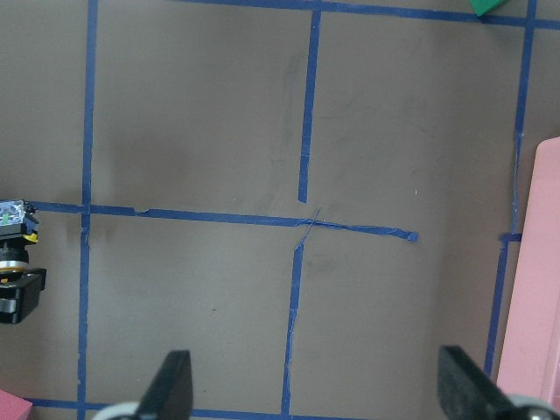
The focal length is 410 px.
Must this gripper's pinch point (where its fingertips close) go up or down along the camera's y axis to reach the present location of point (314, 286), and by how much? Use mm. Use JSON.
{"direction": "down", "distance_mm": 29}

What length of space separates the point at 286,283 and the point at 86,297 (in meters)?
0.231

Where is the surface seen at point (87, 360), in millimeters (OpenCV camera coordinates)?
(-228, 175, 475)

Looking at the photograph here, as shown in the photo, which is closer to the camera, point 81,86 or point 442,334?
point 81,86

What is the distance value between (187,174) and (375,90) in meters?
0.228

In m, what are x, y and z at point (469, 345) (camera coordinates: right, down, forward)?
(0.222, 0.158, 0.478)

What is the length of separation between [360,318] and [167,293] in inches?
8.85

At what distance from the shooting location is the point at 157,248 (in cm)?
46.2

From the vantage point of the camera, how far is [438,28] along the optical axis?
1.447 feet

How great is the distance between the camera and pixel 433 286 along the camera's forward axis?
1.543 feet

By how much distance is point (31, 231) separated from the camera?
14.98 inches

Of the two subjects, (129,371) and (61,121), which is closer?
(61,121)

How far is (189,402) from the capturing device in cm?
14.3

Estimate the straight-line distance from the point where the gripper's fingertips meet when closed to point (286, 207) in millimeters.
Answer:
305

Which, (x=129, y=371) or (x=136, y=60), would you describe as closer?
(x=136, y=60)

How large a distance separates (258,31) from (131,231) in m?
0.262

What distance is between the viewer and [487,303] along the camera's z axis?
1.551ft

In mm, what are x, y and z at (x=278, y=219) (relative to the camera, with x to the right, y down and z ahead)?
(-3, 9, 461)

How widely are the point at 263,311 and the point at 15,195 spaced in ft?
1.015

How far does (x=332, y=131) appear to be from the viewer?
0.451 metres

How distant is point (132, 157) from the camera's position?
1.482ft

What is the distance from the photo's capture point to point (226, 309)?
471 millimetres

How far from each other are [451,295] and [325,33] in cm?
32.8

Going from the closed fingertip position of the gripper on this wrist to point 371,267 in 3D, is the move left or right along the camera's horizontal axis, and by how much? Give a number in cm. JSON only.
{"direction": "right", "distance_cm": 9.2}

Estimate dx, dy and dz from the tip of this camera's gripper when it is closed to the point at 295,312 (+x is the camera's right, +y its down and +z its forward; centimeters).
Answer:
(0.4, 6.0, 31.1)
